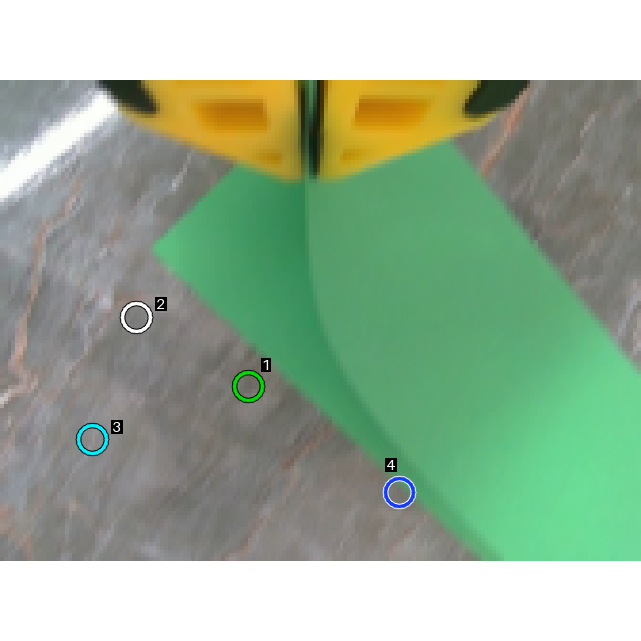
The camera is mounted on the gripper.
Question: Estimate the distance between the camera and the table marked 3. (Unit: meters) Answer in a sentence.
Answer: It's about 0.137 m away.

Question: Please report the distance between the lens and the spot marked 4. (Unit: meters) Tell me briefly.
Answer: 0.162 m from the camera.

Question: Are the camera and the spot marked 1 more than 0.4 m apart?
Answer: No

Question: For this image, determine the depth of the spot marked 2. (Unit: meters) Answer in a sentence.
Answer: It's roughly 0.136 m from the lens.

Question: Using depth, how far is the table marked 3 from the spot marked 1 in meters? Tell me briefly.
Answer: Around 0.052 m, point to point.

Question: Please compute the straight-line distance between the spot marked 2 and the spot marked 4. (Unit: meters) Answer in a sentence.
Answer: They're about 0.113 m apart.

